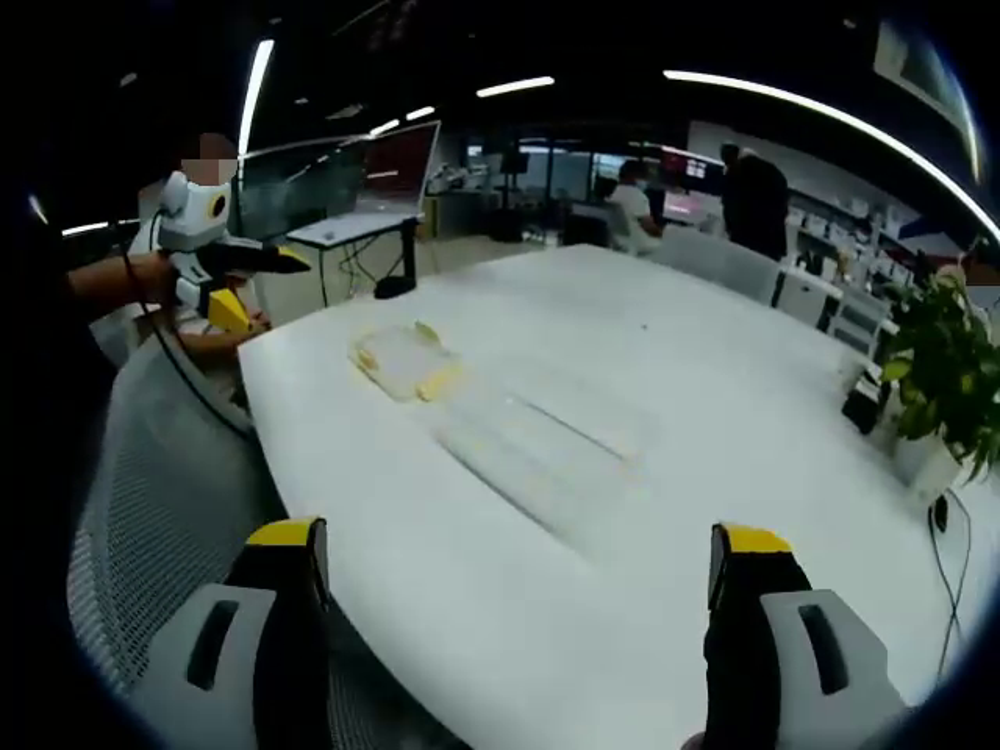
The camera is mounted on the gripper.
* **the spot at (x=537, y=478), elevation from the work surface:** 0.000 m
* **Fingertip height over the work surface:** 0.114 m
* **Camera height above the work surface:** 0.231 m
